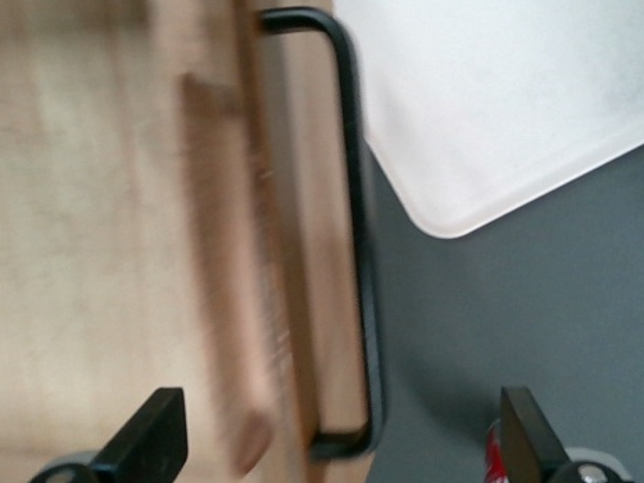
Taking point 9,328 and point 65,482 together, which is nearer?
point 65,482

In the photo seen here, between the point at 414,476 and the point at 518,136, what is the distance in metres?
0.33

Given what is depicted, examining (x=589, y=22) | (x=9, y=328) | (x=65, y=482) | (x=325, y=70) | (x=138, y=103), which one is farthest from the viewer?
(x=589, y=22)

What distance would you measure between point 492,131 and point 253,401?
308 millimetres

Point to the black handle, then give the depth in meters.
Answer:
(361, 226), 0.198 meters

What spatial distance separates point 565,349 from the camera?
436 mm

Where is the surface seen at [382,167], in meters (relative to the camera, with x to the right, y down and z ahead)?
(0.051, -0.063, 0.446)

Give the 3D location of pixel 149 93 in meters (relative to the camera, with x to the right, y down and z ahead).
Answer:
(-0.085, -0.073, 0.269)

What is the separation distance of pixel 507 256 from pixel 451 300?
6.2 cm

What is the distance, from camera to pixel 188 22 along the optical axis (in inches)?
6.31

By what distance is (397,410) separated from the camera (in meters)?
0.50

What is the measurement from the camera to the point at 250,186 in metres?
0.18

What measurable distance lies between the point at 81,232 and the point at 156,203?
2.07 inches

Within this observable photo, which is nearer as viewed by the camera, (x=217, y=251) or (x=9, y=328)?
(x=217, y=251)

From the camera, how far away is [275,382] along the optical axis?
0.20 metres

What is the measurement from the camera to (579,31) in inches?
14.68

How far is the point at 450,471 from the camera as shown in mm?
499

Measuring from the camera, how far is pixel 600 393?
0.43 m
